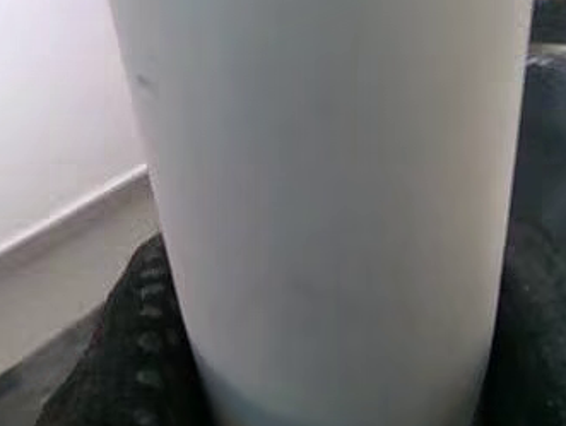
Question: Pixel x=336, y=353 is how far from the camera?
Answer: roughly 2.4 inches

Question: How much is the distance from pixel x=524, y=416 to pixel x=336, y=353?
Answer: roughly 0.8 inches

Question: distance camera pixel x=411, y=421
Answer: roughly 2.6 inches

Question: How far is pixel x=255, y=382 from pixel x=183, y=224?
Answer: roughly 0.6 inches

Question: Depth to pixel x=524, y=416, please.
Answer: roughly 2.6 inches

